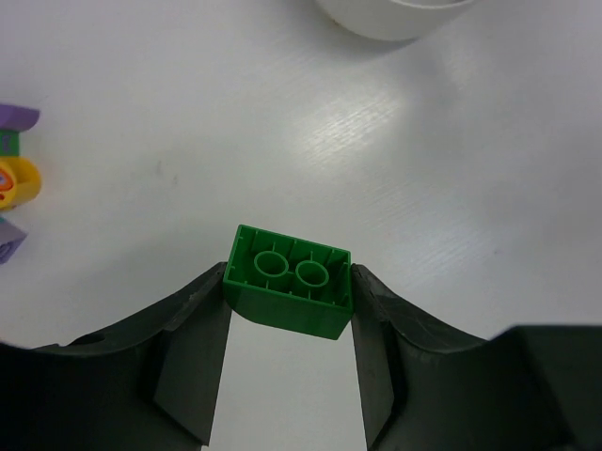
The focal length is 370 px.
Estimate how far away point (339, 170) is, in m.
0.316
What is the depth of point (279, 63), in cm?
29.4
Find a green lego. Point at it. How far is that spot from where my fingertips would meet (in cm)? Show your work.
Where the fingertips would meet: pixel (289, 271), depth ≈ 14.9 cm
Green lego: pixel (285, 282), depth ≈ 13.3 cm
Ahead = object depth − fingertip depth = 13.3 − 14.9 = -1.6 cm
Right of the fingertips ≈ -0.1 cm
Down from the fingertips ≈ 0.2 cm
Straight-line distance = √(ahead² + right² + down²) = √((-1.6)² + (-0.1)² + 0.2²) = 1.6 cm
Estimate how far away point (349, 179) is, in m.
0.319
